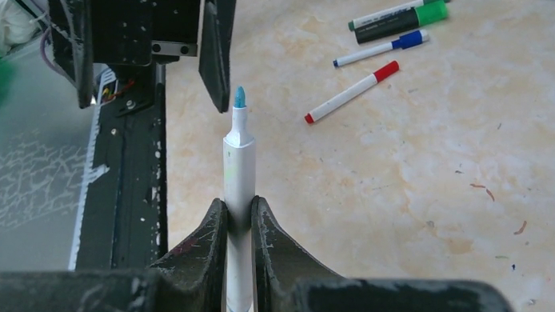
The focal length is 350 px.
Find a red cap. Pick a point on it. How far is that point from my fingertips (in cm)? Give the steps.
Where the fingertips would meet: pixel (242, 207), depth ≈ 14.9 cm
Red cap: pixel (392, 68), depth ≈ 39.6 cm
Ahead = object depth − fingertip depth = 39.6 − 14.9 = 24.7 cm
Right of the fingertips ≈ 16.5 cm
Down from the fingertips ≈ -12.5 cm
Straight-line distance = √(ahead² + right² + down²) = √(24.7² + 16.5² + (-12.5)²) = 32.2 cm
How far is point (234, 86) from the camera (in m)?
0.49
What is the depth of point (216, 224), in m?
0.11
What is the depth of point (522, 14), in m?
0.38
